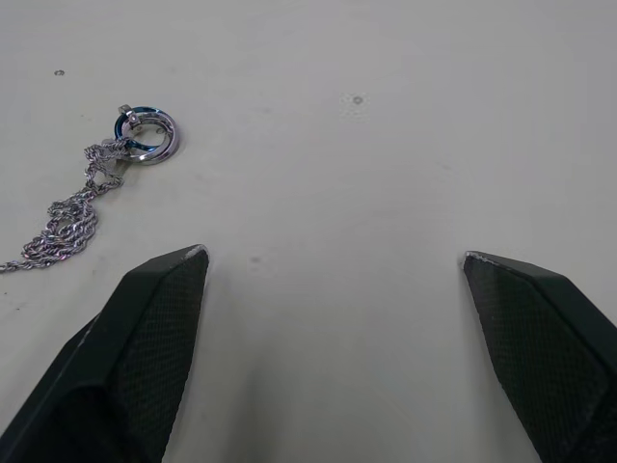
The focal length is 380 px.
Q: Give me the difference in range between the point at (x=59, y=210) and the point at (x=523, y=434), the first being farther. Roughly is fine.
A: 3 centimetres.
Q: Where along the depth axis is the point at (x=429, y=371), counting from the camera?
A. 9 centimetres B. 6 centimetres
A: A
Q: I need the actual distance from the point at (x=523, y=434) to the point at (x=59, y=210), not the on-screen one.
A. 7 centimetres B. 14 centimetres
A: B
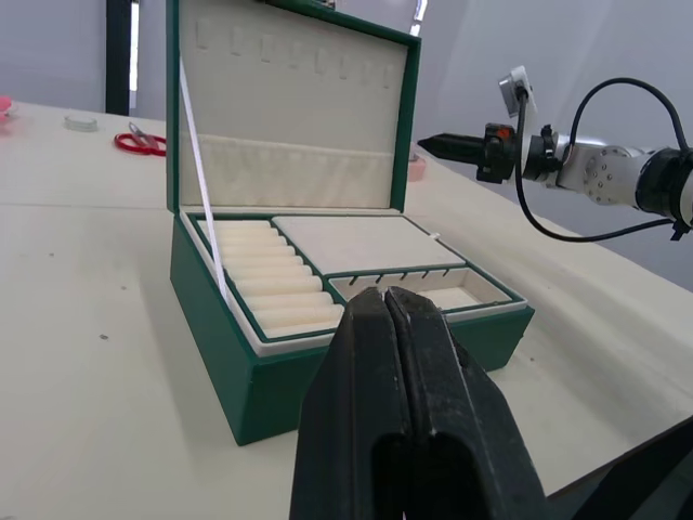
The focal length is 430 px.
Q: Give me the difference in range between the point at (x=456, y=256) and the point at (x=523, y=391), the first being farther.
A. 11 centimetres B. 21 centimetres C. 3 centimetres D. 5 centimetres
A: D
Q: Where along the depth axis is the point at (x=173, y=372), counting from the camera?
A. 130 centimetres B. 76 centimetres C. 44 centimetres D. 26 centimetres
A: D
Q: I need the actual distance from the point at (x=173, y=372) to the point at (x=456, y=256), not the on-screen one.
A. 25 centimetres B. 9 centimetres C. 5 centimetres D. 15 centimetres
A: A
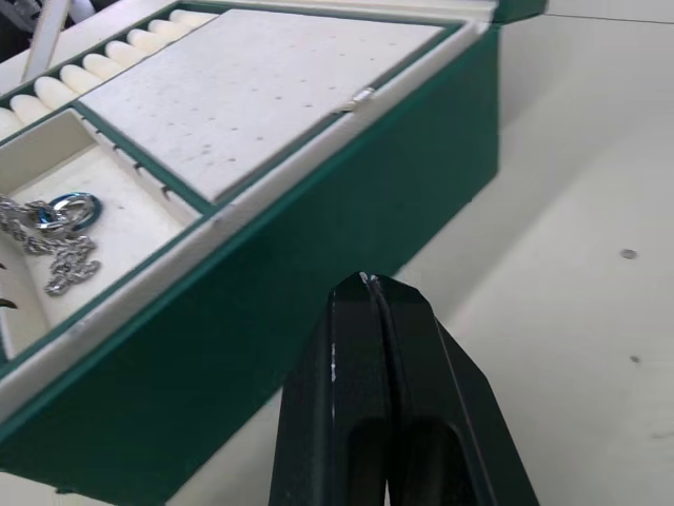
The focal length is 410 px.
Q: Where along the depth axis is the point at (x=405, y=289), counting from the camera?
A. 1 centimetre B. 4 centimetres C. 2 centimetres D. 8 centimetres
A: D
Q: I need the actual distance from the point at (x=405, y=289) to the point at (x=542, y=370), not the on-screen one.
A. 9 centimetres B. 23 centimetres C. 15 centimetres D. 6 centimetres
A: D
